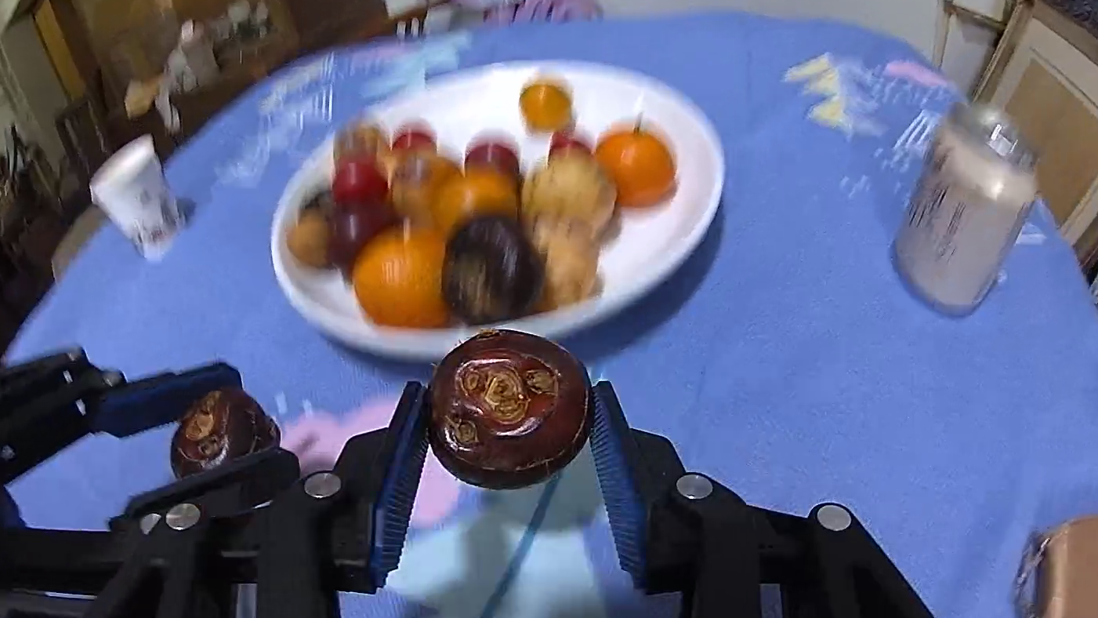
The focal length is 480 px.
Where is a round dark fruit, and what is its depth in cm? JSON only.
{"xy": [509, 398], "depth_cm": 11.0}
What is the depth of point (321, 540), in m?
0.065
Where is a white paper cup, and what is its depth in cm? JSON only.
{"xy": [131, 189], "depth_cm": 30.2}
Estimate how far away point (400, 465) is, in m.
0.087
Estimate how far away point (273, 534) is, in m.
0.063
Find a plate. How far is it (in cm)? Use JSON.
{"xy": [470, 104], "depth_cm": 35.4}
